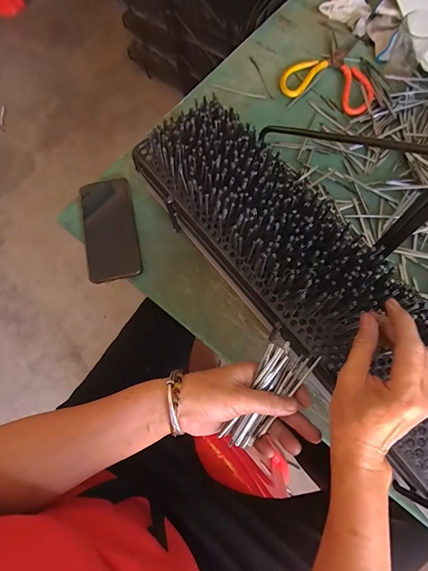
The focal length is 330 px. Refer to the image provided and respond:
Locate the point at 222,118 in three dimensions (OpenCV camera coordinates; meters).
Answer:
(0.012, -0.211, 0.421)

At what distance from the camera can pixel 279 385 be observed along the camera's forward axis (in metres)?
0.332

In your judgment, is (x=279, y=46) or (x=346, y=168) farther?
(x=279, y=46)

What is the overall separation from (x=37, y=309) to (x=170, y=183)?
3.128 ft

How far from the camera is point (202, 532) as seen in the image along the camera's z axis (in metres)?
0.399

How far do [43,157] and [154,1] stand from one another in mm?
720

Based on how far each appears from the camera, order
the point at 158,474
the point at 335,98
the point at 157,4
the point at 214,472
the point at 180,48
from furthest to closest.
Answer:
the point at 180,48, the point at 157,4, the point at 335,98, the point at 214,472, the point at 158,474

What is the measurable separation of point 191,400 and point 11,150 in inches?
61.29

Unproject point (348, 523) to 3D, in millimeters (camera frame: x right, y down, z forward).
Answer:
(105, 185, 249)

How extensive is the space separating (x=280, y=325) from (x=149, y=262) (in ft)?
0.748

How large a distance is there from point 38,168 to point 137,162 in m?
1.183

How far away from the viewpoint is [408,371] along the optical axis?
240mm

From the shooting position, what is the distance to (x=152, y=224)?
0.510 meters

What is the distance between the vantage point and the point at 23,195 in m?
1.327

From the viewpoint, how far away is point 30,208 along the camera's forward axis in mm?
1292

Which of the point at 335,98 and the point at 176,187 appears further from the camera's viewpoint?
the point at 335,98

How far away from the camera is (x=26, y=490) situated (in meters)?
0.297

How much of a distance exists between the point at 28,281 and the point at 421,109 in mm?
1221

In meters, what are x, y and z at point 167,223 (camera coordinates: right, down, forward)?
(-0.070, -0.093, 0.506)

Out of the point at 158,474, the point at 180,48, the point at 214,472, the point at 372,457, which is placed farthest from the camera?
the point at 180,48

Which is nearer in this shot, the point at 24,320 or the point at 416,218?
the point at 416,218

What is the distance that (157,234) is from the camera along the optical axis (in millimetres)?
505

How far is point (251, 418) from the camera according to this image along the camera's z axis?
317 mm
